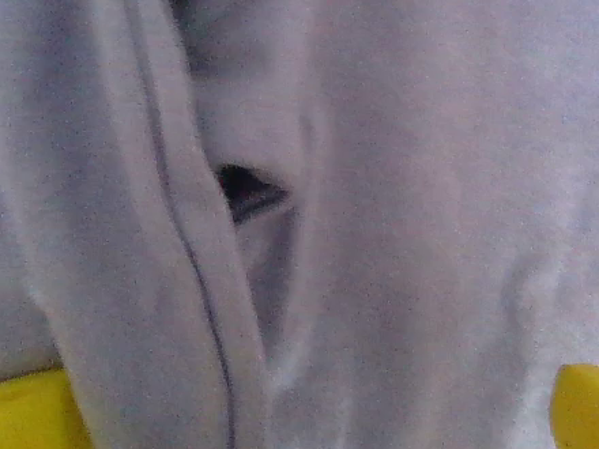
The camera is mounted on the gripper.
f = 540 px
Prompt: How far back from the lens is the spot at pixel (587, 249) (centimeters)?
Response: 10.8 cm

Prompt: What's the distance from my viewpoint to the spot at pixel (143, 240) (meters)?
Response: 0.076 m

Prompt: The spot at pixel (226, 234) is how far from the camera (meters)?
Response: 0.079 m

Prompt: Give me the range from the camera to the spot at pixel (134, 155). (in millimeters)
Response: 75 mm

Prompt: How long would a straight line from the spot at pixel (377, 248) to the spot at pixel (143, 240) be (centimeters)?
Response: 4.3 cm

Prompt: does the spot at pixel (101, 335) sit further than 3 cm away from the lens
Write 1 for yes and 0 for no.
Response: 1

